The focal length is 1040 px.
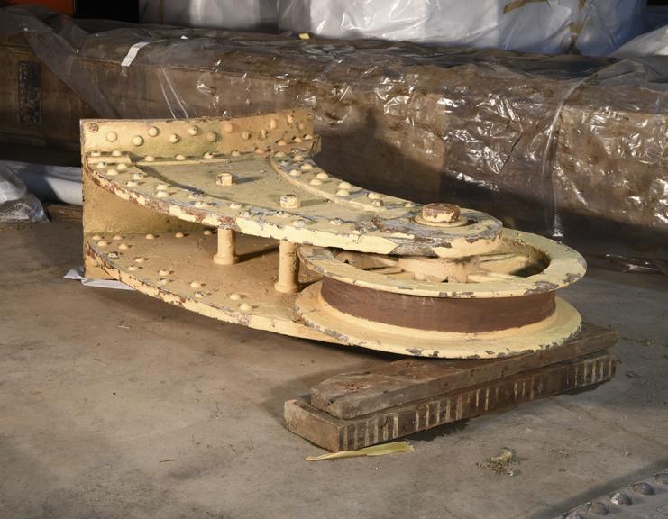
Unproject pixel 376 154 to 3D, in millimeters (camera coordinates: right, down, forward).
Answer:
(209, -517, 5109)

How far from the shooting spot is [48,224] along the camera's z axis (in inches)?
199

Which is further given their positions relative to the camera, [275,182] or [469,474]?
[275,182]

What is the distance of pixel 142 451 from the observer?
2727 millimetres

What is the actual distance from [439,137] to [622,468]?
2.43m

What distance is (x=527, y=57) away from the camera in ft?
17.3

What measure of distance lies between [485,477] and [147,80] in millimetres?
3982

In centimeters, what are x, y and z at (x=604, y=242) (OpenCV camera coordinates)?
(118, -7, 452)

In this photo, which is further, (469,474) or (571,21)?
(571,21)

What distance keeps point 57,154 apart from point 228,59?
5.04 feet

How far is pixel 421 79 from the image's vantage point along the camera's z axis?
4.94m

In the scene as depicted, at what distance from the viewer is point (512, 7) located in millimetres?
5727

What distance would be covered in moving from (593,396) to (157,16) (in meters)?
4.86

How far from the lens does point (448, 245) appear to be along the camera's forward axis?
2900 millimetres

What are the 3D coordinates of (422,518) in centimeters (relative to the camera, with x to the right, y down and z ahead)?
(21, 61, 242)

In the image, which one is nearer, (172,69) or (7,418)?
(7,418)

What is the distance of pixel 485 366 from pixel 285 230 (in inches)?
27.3

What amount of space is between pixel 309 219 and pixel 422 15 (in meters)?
2.99

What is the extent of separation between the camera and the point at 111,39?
6270mm

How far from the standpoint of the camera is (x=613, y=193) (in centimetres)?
444

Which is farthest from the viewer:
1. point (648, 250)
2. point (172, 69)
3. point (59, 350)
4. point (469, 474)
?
point (172, 69)

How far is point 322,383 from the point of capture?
285cm

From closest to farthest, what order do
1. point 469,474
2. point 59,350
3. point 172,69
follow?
point 469,474 < point 59,350 < point 172,69
